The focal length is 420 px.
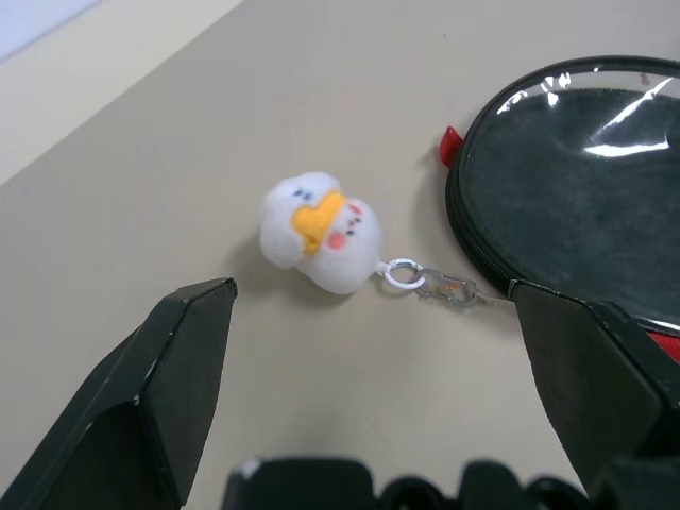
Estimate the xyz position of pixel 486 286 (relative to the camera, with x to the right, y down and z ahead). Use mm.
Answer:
(75, 15, 214)

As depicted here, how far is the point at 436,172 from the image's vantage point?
0.866 feet

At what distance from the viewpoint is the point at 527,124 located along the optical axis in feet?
0.844

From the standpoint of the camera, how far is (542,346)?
0.090 meters

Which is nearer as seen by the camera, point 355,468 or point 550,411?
point 355,468

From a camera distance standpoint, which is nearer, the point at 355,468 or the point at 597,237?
the point at 355,468

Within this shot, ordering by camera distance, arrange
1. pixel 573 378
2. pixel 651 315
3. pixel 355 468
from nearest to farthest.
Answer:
pixel 355 468
pixel 573 378
pixel 651 315

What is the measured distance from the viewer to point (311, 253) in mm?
199

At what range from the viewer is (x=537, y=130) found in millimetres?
255

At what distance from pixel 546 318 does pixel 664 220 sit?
17.7 centimetres

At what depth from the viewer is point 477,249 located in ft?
0.688

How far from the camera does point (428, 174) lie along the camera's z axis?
10.40 inches

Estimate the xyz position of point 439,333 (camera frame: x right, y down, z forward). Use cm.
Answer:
(4.9, 3.8, 20.8)

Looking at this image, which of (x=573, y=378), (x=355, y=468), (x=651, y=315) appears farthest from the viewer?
(x=651, y=315)

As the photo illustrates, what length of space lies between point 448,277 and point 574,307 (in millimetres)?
141

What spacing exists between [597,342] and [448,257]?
158 millimetres

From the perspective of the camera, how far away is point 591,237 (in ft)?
0.701

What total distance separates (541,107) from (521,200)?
72 millimetres

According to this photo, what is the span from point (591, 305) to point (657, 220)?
182 millimetres

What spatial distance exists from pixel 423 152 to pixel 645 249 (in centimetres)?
13.6

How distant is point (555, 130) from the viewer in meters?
0.253

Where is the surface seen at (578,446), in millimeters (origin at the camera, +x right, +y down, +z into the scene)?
(44, 35, 75)

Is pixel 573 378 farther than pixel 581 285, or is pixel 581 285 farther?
pixel 581 285
